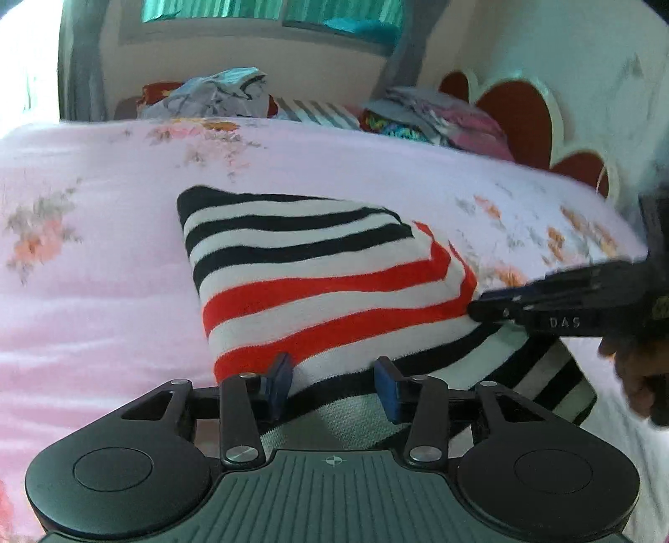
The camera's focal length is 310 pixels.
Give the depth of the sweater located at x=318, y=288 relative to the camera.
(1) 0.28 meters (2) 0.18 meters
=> (2) 0.18 meters
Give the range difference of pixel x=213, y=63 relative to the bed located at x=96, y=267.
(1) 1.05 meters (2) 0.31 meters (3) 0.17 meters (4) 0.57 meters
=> (1) 1.05 meters
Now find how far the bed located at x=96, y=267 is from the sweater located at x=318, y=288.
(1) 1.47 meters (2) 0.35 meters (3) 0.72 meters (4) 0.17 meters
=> (4) 0.17 meters
